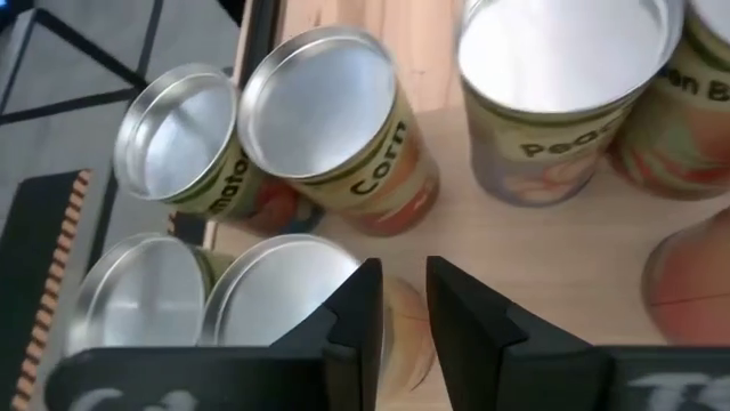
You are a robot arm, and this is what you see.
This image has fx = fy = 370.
Find the distance between the Corn can at 332,127 and the camera. Use mm. A rough figure will do. -> 136 millimeters.
The point at 590,224 is how far from the camera, in mm? A rough figure will do. -> 189 millimeters.
How far is the point at 560,113 from where the picture was taken, in mm? A rough figure will do. -> 113 millimeters.
what is distance of the point at 130,274 to the camera
Use mm. A rough figure will do. -> 145 millimeters.
What distance is the point at 472,206 from the camera at, in mm? A rough figure will do. -> 211 millimeters.
depth from camera for the point at 618,59
Use mm. A rough figure will do. -> 110 millimeters.
Please compute the straight-line distance between the point at 560,113 and the Corn can at 332,127. Use mm. A rough figure will do. -> 76 millimeters.
